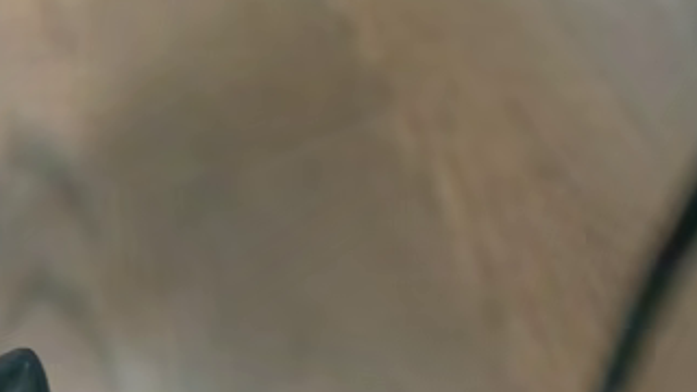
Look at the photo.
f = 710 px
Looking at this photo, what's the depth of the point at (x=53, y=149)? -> Somewhere near 43.0 cm.
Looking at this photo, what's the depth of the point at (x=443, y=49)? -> Somewhere near 47.9 cm.
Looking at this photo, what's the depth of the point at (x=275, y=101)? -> Somewhere near 45.2 cm.
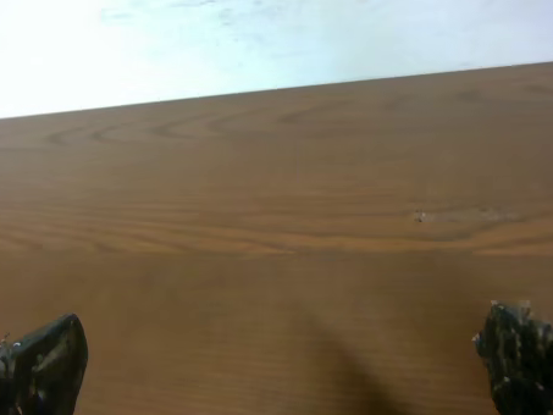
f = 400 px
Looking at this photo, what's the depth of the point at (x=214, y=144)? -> Somewhere near 52.0 cm.
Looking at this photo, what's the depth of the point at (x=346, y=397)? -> Somewhere near 23.9 cm.
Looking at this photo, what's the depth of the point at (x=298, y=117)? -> Somewhere near 53.4 cm.
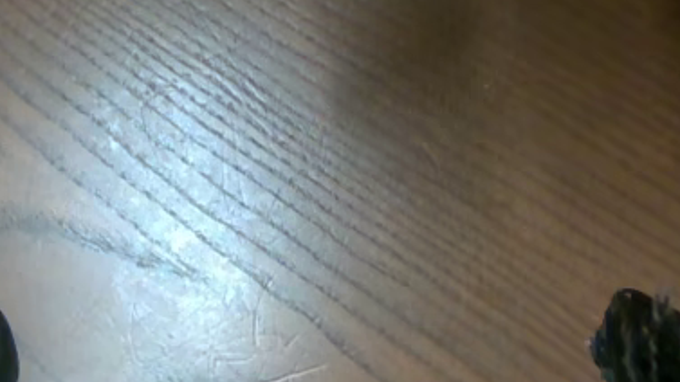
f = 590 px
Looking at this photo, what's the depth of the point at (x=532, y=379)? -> Somewhere near 19.1 cm.
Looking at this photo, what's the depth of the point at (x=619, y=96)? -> Somewhere near 16.2 cm.
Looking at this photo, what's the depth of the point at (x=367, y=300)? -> Somewhere near 18.9 cm.
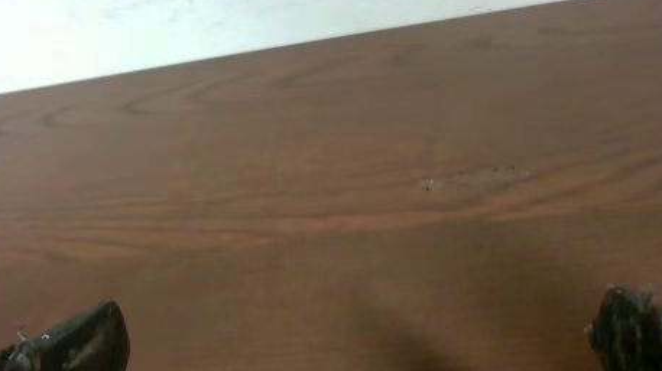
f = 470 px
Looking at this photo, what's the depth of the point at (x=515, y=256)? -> Somewhere near 29.1 cm.
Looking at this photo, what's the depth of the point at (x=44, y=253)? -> Somewhere near 39.6 cm.
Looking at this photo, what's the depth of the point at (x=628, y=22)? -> Somewhere near 47.8 cm.
